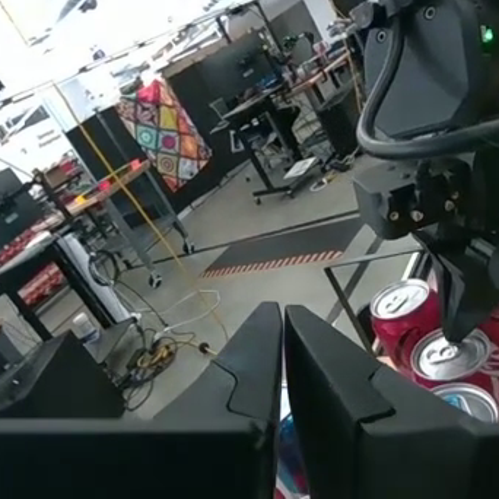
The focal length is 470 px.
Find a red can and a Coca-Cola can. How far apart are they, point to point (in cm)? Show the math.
Red can: at (404, 304), depth ≈ 40.5 cm
Coca-Cola can: at (470, 362), depth ≈ 30.5 cm
Offset across the image ≈ 2.6 cm
Depth offset = 40.5 − 30.5 = 10.0 cm
Distance = √(offset across the image² + depth offset²) = √(2.6² + 10.0²) = 10.3 cm
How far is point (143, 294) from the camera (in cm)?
427.8
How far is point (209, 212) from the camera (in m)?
5.528
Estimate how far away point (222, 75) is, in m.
4.121
